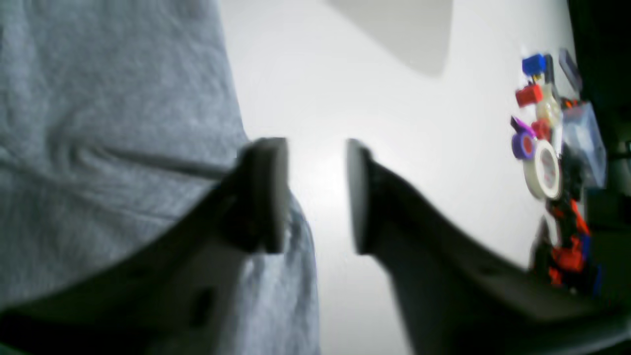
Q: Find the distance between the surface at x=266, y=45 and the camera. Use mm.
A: 245 millimetres
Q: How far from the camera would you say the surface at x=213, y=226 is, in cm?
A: 7.2 centimetres
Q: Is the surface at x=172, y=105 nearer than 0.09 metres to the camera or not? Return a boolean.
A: false
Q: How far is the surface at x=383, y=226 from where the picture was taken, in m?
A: 0.087 metres
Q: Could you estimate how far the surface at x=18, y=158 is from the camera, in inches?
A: 6.0 inches
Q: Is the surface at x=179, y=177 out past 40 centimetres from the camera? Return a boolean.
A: false
